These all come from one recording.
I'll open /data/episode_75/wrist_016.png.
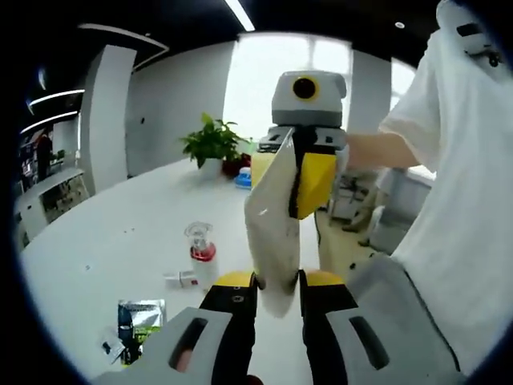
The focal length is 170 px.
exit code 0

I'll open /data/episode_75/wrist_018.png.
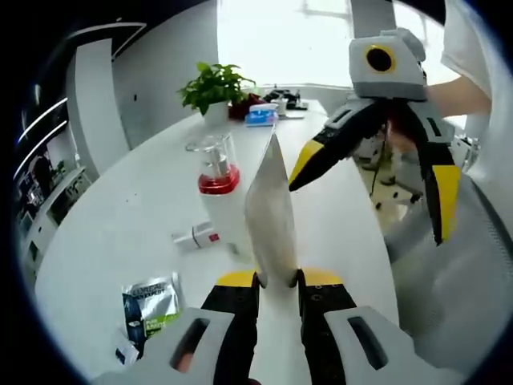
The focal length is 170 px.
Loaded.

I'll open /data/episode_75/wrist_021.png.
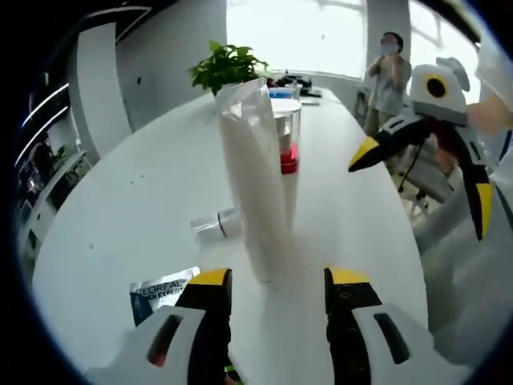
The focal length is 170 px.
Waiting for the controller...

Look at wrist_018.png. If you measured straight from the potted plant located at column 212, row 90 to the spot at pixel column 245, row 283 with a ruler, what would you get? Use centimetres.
80.7
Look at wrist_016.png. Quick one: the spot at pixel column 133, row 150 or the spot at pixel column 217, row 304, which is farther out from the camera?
spot at pixel column 133, row 150
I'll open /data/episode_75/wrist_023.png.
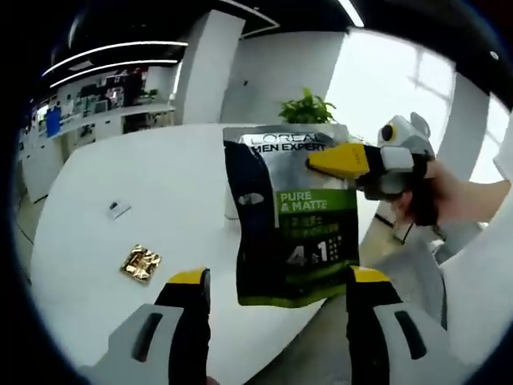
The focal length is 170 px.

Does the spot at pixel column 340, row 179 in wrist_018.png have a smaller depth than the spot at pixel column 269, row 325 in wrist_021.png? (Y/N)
N.
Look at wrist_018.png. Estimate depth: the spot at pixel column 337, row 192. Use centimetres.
33.0
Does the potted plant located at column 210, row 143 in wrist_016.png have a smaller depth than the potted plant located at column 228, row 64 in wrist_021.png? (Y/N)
N.
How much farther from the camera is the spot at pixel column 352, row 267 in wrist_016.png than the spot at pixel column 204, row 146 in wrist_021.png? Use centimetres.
90.9
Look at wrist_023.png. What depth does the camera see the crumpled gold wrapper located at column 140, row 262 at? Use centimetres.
19.6
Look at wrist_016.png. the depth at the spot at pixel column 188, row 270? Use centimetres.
33.9
